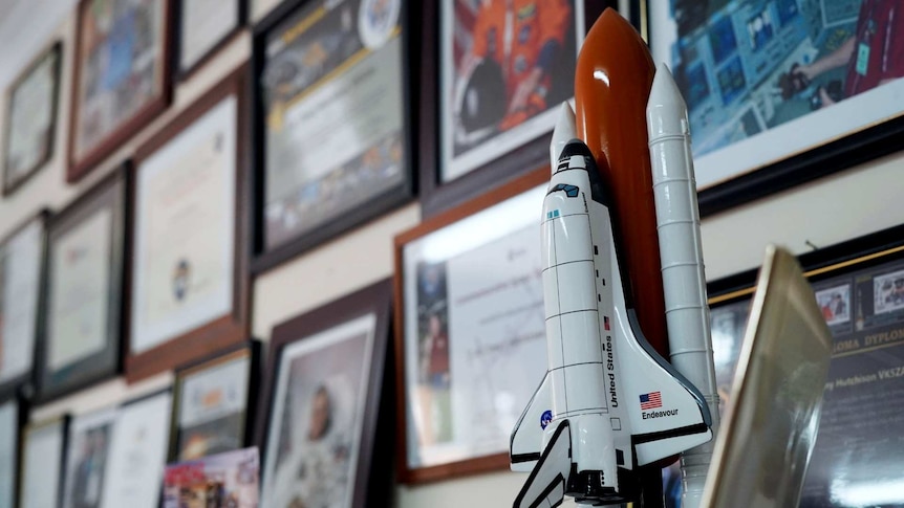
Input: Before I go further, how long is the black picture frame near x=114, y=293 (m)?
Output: Approximately 0.31 m.
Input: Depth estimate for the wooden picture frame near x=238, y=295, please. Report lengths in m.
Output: Approximately 1.92 m.
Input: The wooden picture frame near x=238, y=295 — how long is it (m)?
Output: Approximately 0.38 m.
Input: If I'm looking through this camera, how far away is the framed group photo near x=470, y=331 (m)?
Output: Approximately 1.61 m.
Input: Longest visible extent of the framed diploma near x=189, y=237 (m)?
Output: Approximately 0.37 m.
